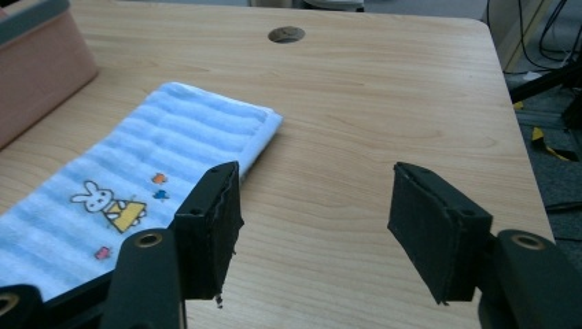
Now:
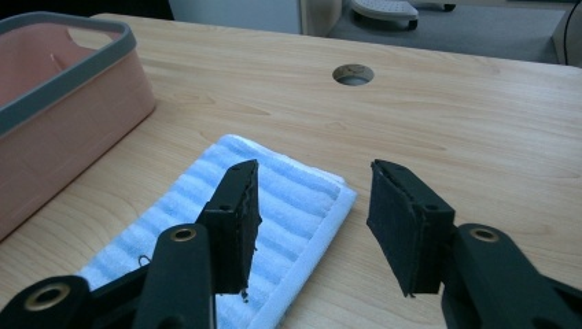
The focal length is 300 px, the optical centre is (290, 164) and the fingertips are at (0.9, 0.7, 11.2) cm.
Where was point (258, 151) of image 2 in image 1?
[195, 93]
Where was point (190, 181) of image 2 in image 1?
[132, 122]
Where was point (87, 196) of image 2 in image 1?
[31, 150]
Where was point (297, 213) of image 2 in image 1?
[230, 136]
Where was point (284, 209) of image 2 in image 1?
[219, 134]
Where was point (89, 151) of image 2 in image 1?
[30, 109]
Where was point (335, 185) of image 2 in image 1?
[263, 111]
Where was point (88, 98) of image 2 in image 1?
[21, 53]
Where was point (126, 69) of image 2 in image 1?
[62, 29]
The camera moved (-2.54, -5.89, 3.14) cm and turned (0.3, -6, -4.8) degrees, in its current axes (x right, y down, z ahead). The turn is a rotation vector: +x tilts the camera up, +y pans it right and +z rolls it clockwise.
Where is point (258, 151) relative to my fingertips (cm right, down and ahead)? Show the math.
In image 1: (195, 93)
Lens distortion: small
With the camera's turn undone = (195, 93) rotated by (-0.3, 6, 4.8) degrees = (235, 90)
Disparity in y = 90 - 151 = -61 px
Pixels from centre = 90 - 164 = -74 px
Depth = (focal length * move down - pixels from centre * move ahead) / disparity = (300 * (-5.89) - (-74) * 3.14) / (-61) = (-1767 - (-232.36)) / (-61) = -1534.64 / (-61) = 25.2 cm
Right of the camera = (x - centre x) * depth / focal length = (258 - 290) * 25.2 / 300 = -2.7 cm
Down from the camera = (y - centre y) * depth / focal length = (151 - 164) * 25.2 / 300 = -1.1 cm
Offset = (right, down, depth) - fingertips = (-2.7, -1.1, 25.2) - (0.9, 0.7, 11.2) = (-3.6, -1.8, 14.0) cm
Between the fingers? no
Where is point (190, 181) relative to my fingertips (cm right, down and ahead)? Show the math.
In image 1: (132, 122)
Lens distortion: small
With the camera's turn undone = (132, 122) rotated by (-0.3, 6, 4.8) degrees = (174, 114)
Disparity in y = 114 - 181 = -67 px
Pixels from centre = 114 - 164 = -50 px
Depth = (focal length * move down - pixels from centre * move ahead) / disparity = (300 * (-5.89) - (-50) * 3.14) / (-67) = (-1767 - (-157)) / (-67) = -1610 / (-67) = 24.0 cm
Right of the camera = (x - centre x) * depth / focal length = (190 - 290) * 24.0 / 300 = -8.0 cm
Down from the camera = (y - centre y) * depth / focal length = (181 - 164) * 24.0 / 300 = 1.4 cm
Offset = (right, down, depth) - fingertips = (-8.0, 1.4, 24.0) - (0.9, 0.7, 11.2) = (-8.9, 0.7, 12.8) cm
Between the fingers? no
